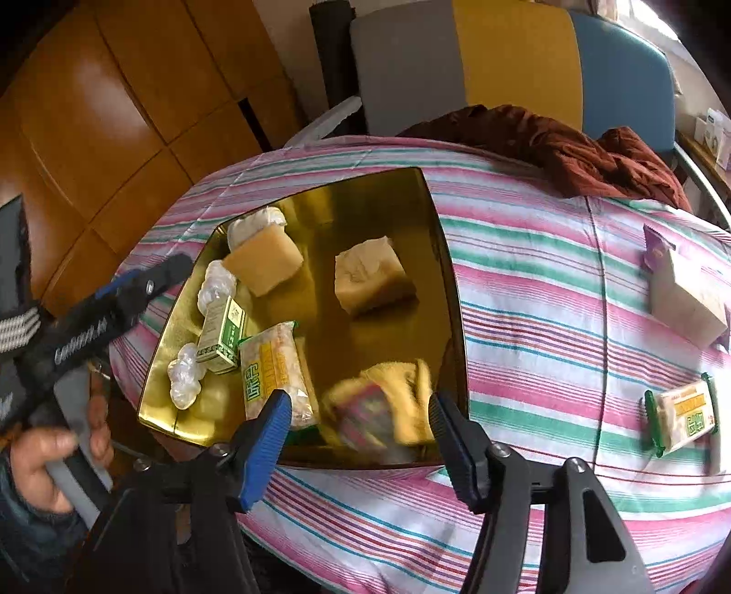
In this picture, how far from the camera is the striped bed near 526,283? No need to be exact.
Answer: 215 mm
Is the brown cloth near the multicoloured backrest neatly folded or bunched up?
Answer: The brown cloth is bunched up.
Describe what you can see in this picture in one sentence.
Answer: A gold tray holding tan blocks, small packages and a yellow cloth sits on a striped fabric surface, with black gripper fingers in front and a person's hand at the left.
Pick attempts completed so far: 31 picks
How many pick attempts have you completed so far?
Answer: 31 picks
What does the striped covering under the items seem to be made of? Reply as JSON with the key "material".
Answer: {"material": "fabric"}
